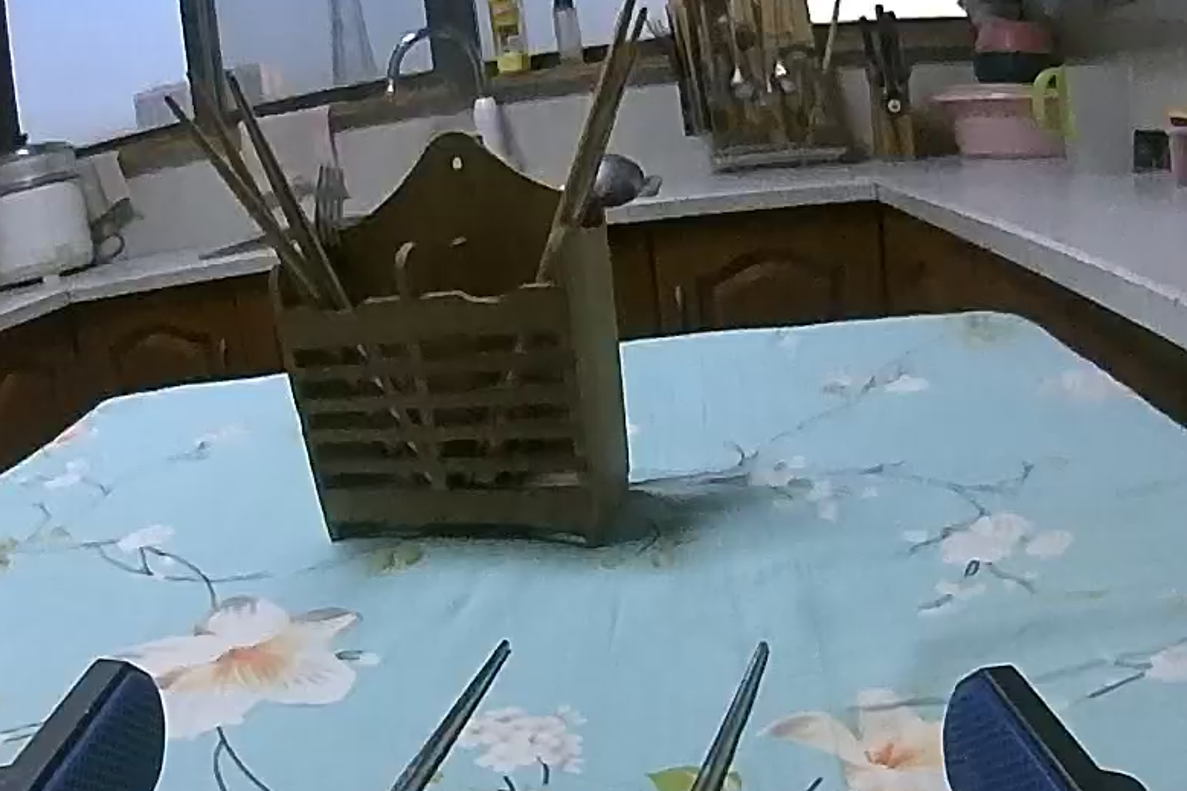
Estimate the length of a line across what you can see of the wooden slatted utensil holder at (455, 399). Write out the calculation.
True span ~ 19.3 cm
Opposite edges: (432, 141), (463, 530)
Span in the image = sqrt((463 - 432)**2 + (530 - 141)**2) = 390 px
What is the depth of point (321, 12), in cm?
211.9
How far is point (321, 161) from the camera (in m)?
2.02
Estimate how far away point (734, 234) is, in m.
1.42
